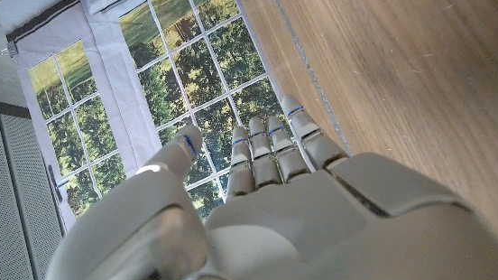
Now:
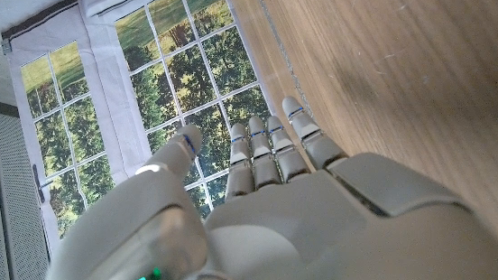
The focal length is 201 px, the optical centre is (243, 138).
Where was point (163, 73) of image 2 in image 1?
[171, 69]
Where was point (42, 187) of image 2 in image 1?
[59, 186]
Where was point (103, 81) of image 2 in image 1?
[110, 80]
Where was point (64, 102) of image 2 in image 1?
[74, 102]
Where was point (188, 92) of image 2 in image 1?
[196, 87]
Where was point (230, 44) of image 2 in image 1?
[237, 36]
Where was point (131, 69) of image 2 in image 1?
[138, 66]
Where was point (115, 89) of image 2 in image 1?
[124, 88]
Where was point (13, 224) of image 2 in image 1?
[31, 222]
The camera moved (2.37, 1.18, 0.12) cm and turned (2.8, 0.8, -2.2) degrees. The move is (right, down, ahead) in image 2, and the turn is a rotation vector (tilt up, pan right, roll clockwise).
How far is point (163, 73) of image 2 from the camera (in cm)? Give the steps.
Same point in image 1: (171, 69)
Lens distortion: small, but non-square pixels can throw off triangulation
Depth by eye ≈ 65.1 cm
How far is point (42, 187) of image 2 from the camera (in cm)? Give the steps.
Same point in image 1: (59, 186)
Lens distortion: small
Without the rotation = (59, 186) rotated by (-2.8, -0.8, 2.2) degrees = (50, 190)
Disparity in x = 50 - 42 = 8 px, too small to triangulate
Depth by eye ≈ 65.8 cm
